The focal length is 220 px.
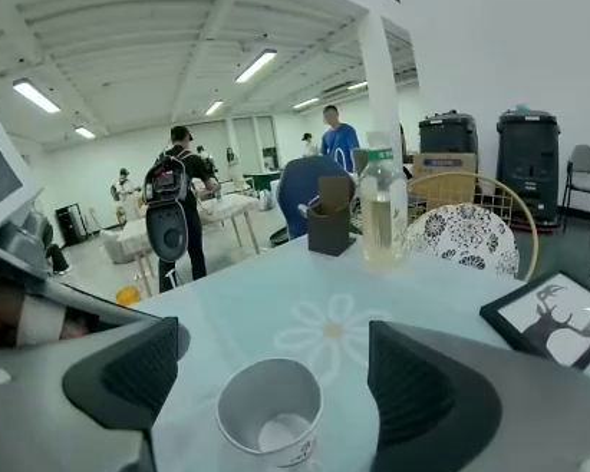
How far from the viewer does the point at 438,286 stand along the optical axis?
31.7 centimetres

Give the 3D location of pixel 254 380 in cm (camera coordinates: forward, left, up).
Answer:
(15.5, 3.0, -11.6)

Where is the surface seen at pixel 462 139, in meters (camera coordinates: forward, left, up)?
(1.682, -1.599, 0.865)

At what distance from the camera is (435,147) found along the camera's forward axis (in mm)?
1898

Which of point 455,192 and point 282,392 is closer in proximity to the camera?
point 282,392

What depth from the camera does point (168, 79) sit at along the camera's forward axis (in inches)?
111.75

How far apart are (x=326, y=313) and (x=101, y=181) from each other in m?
6.377

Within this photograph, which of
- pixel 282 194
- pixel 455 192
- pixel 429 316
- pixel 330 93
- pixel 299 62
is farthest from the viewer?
pixel 330 93

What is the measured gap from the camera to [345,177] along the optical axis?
45.7cm

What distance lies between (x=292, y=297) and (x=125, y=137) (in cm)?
633.7

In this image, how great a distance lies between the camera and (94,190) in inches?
160.91

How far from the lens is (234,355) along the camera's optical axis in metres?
0.260

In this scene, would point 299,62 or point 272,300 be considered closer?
point 272,300

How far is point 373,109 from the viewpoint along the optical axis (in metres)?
2.140

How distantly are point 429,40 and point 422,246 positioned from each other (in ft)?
9.590

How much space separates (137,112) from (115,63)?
2.410 m

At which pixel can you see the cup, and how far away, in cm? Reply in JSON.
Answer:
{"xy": [269, 415], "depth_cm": 16.9}

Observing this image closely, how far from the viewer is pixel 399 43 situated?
251.9 centimetres
